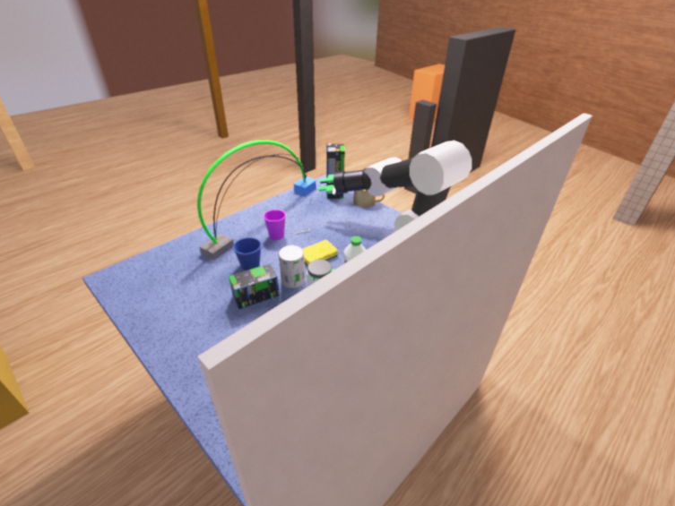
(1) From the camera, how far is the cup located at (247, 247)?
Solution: 125 centimeters.
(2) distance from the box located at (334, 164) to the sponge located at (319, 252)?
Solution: 41 centimeters.
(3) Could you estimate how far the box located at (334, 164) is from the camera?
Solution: 149 centimeters.
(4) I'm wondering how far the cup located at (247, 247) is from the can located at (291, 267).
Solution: 22 centimeters.
